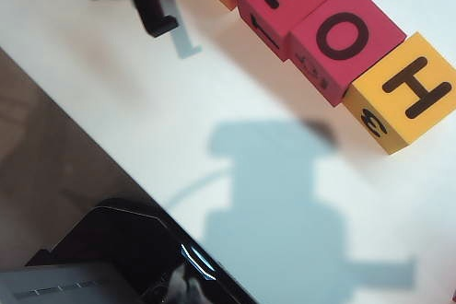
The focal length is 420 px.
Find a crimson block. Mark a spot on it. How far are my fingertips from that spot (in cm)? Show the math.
Where the fingertips would meet: at (186, 294), depth ≈ 9.6 cm
Crimson block: at (347, 33), depth ≈ 25.6 cm
Ahead = object depth − fingertip depth = 25.6 − 9.6 = 16.0 cm
Right of the fingertips ≈ 8.3 cm
Down from the fingertips ≈ -9.7 cm
Distance = √(ahead² + right² + down²) = √(16.0² + 8.3² + (-9.7)²) = 20.5 cm
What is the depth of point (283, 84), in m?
0.31
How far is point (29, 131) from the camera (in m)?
1.14
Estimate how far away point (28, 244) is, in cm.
109.8
